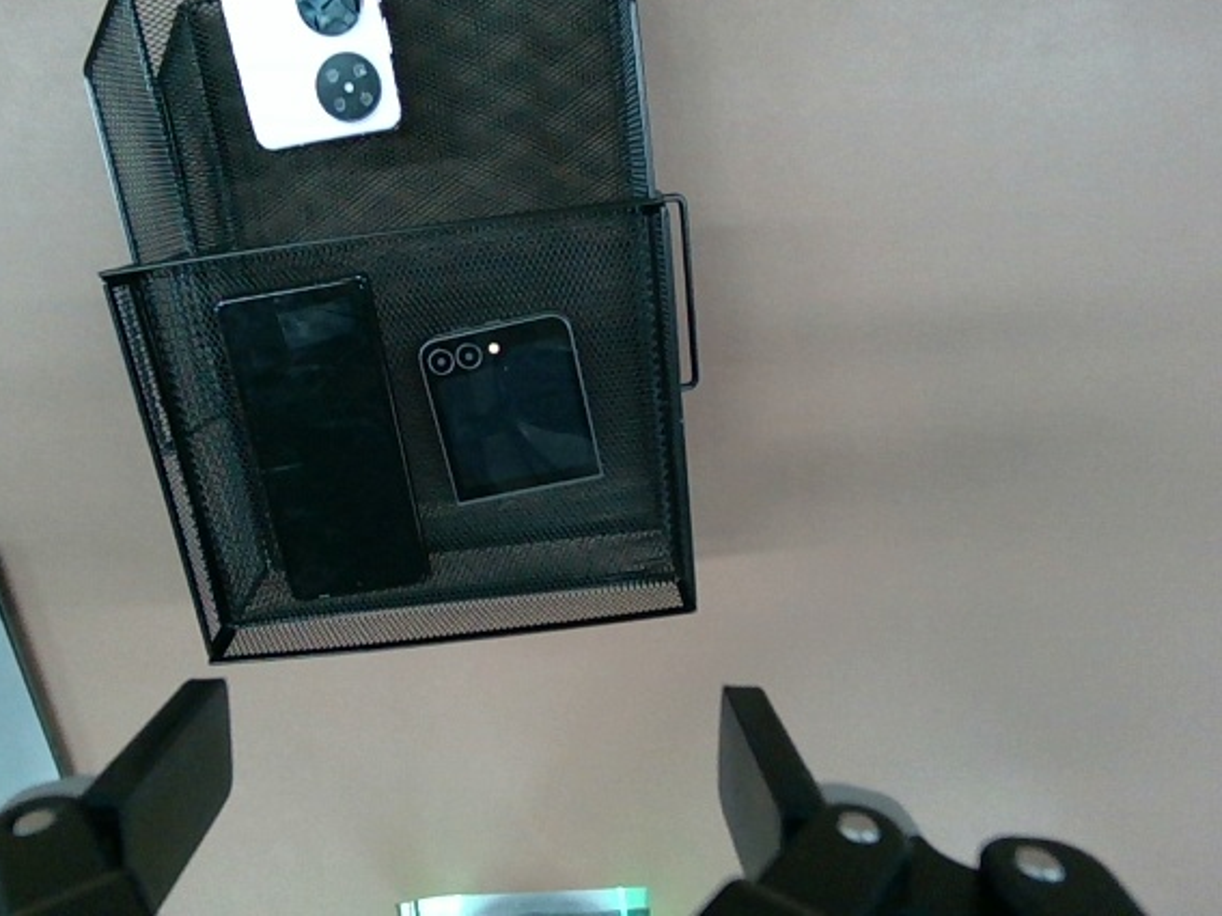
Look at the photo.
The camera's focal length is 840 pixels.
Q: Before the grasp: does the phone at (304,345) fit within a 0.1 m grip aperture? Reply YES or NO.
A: YES.
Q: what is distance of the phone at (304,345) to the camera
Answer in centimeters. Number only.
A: 38.9
